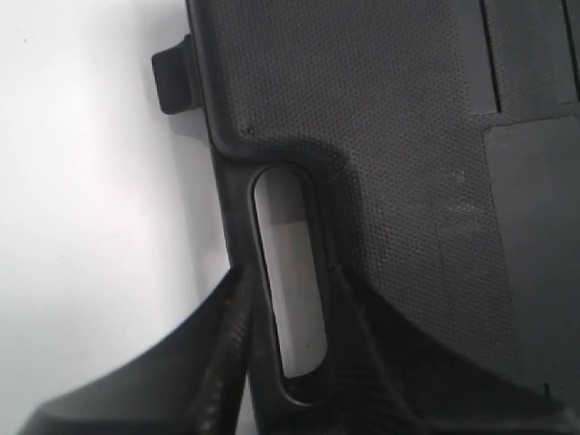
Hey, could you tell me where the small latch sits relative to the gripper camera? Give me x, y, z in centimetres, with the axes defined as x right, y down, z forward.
[-5.0, -5.1, 19.7]
